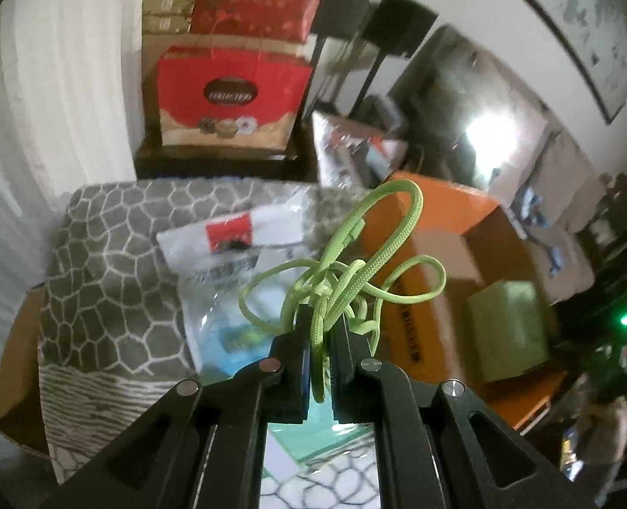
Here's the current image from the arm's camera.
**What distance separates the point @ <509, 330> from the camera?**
9.9 inches

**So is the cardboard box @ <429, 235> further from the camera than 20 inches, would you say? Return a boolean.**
false

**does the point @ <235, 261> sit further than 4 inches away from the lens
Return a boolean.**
true

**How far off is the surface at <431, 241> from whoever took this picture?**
14.9 inches

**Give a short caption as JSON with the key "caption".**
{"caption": "A black gripper holding a looped green cord in a cluttered room"}

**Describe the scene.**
A black two-fingered gripper holds a bundle of yellow-green cord above a surface with a grey and white patterned covering. A plastic packet lies beneath it, with an open orange box to the right and a red bag behind. The room around is cluttered, with a pale curtain on the left and a bright light or reflection on the right.

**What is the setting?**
A cluttered indoor room

